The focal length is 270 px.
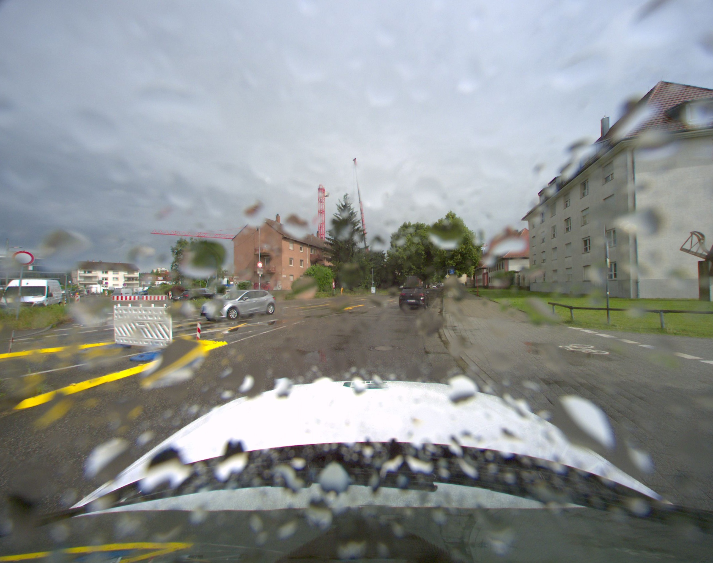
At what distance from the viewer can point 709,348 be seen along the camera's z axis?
5971mm

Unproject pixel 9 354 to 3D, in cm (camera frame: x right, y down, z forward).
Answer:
(-807, 169, 611)

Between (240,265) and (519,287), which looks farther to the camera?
(519,287)

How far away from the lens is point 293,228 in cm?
5555

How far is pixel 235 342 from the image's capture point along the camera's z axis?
750cm

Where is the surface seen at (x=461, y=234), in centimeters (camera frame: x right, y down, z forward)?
(1240, -552, 3309)

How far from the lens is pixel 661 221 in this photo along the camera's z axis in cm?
1914

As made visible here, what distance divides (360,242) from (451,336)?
41368 millimetres

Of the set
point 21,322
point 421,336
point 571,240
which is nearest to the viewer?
point 421,336

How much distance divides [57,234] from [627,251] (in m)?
34.1

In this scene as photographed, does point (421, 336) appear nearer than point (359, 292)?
Yes

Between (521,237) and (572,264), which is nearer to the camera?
(572,264)

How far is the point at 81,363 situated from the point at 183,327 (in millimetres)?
1925

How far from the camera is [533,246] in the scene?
40886 mm

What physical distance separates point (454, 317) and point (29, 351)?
13.9 m

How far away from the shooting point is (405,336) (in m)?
8.27

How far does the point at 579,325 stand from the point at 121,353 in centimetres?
1385

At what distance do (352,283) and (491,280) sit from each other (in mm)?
48552

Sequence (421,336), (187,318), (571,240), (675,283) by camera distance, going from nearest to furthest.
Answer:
(187,318) < (421,336) < (675,283) < (571,240)

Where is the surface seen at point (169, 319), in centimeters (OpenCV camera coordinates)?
(-446, 91, 621)

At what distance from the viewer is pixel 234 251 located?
145 ft

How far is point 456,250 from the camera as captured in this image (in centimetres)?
3236

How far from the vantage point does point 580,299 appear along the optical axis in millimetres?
20504
